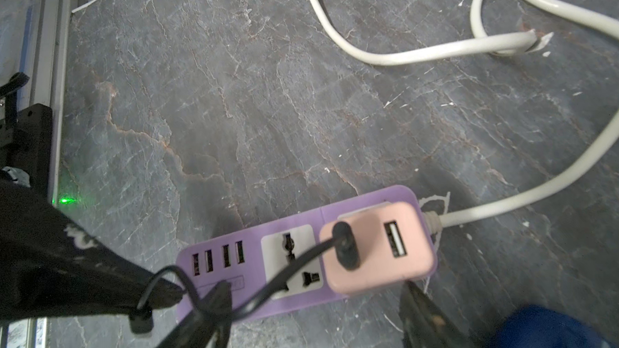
1. To aim straight at the black plug located at (347, 255), how far up or down in the end effector's frame should the gripper travel? Roughly is fine.
2 cm up relative to the gripper axis.
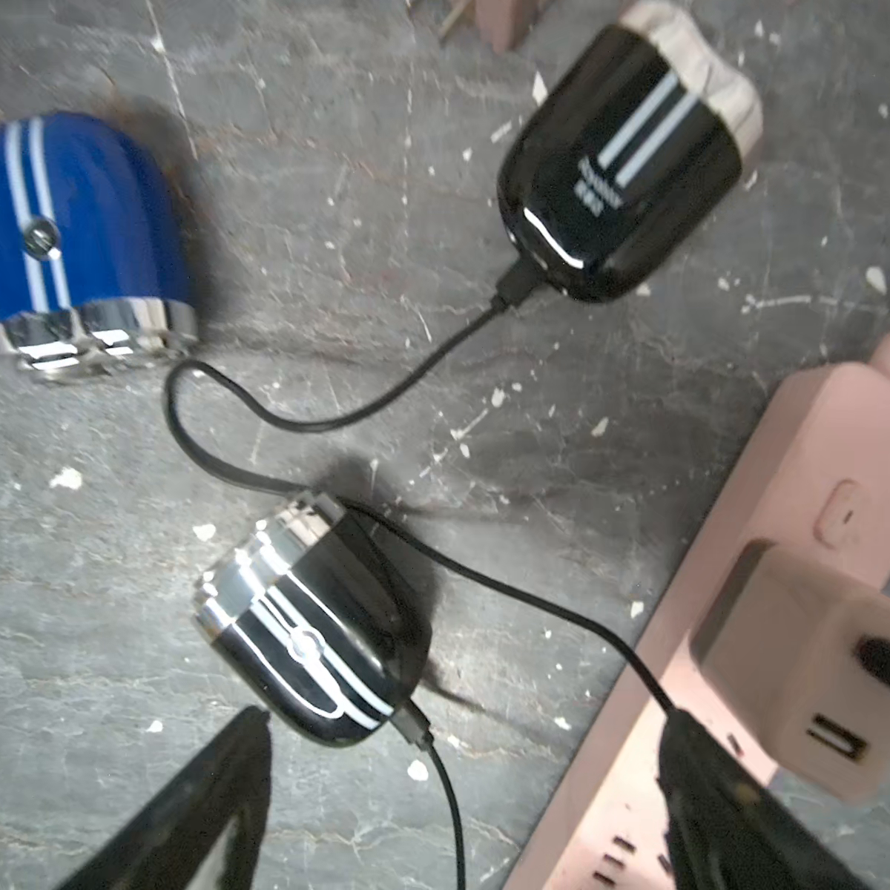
2. To aim straight at the pink power strip, how far up or down in the end effector's frame should the gripper travel? Roughly is fine.
2 cm up relative to the gripper axis.
